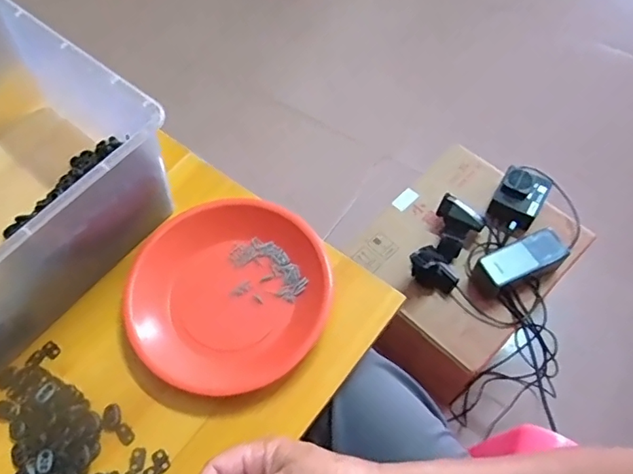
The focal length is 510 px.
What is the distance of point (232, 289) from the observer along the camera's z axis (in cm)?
50.8

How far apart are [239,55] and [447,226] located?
1107 millimetres

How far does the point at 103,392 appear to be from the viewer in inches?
18.37

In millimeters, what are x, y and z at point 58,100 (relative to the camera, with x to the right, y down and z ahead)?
(-309, -164, 613)

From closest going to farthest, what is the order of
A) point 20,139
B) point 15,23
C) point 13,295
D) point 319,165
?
point 13,295, point 15,23, point 20,139, point 319,165

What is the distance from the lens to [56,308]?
0.49m

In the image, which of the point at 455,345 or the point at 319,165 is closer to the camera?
the point at 455,345

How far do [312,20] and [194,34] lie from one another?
1.435 feet

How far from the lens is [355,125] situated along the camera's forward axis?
1330mm

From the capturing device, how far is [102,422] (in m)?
0.45

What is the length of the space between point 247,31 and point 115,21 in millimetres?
473

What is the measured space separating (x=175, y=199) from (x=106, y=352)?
178 mm

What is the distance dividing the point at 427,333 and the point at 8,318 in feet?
1.77

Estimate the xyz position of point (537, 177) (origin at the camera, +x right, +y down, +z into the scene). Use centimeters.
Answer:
(34.8, -9.4, 81.8)

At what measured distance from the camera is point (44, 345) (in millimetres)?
494

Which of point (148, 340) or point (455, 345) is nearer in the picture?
point (148, 340)

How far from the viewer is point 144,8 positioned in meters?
1.68

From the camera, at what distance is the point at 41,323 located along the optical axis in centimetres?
48.4

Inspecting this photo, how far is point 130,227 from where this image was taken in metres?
0.52

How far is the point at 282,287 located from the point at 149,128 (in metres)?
0.19

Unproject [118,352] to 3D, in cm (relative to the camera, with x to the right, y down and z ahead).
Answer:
(-19.0, 11.1, 48.8)

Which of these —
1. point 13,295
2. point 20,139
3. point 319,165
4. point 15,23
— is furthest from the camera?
point 319,165

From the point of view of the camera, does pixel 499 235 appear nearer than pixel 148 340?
No
